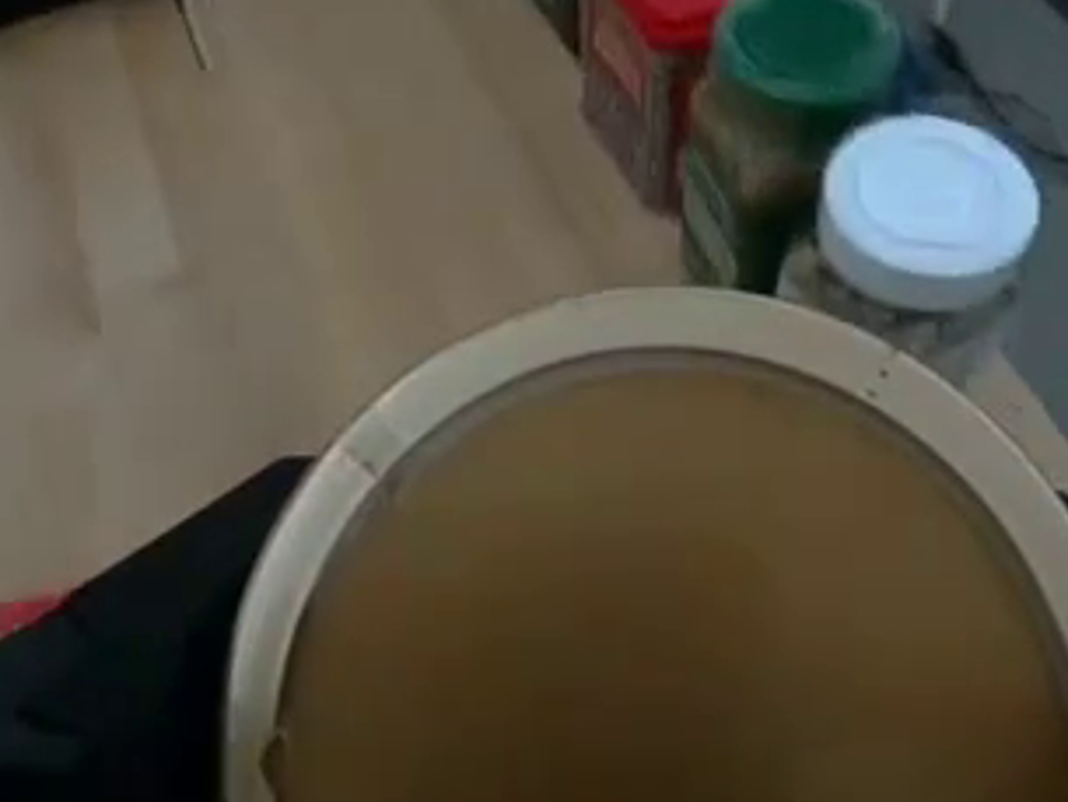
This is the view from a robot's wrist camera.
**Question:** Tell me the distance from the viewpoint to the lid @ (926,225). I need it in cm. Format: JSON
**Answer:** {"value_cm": 24.0}

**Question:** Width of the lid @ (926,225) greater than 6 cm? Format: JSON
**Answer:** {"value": false}

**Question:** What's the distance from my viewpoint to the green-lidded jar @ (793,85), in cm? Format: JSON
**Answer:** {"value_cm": 26.7}

